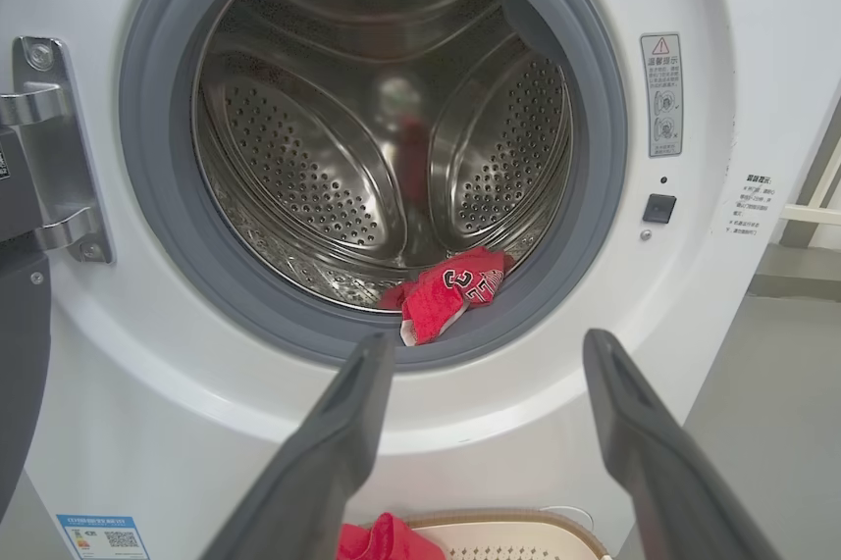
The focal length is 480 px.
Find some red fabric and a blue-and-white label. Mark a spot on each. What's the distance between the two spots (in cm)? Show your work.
Red fabric: pixel (458, 285), depth ~ 41.7 cm
Blue-and-white label: pixel (105, 538), depth ~ 42.3 cm
Difference across the image ~ 40.1 cm
Depth difference = 42.3 - 41.7 = 0.6 cm
Total distance = sqrt(difference across the image**2 + depth difference**2) = sqrt(40.1**2 + 0.6**2) = 40.1 cm
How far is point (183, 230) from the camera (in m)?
0.32
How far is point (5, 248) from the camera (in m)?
0.25
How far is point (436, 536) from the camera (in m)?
0.46
